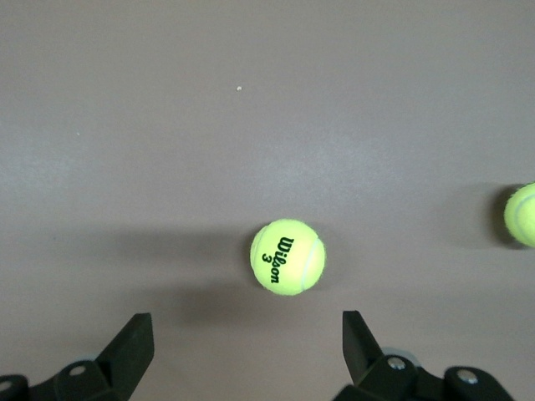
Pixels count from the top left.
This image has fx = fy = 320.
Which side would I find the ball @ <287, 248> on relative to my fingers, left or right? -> Horizontally, the ball @ <287, 248> is offset from the gripper to the right.
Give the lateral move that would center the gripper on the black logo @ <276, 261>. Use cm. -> The sideways correction needed to align the end effector with the black logo @ <276, 261> is 1.8 cm to the right.
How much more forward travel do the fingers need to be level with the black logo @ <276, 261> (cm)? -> Moving straight along its axis, the tool tip reaches the level of the black logo @ <276, 261> after 10.7 cm.
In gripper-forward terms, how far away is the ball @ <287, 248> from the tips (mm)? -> The approach-axis offset between the TCP and the ball @ <287, 248> is 109 mm.
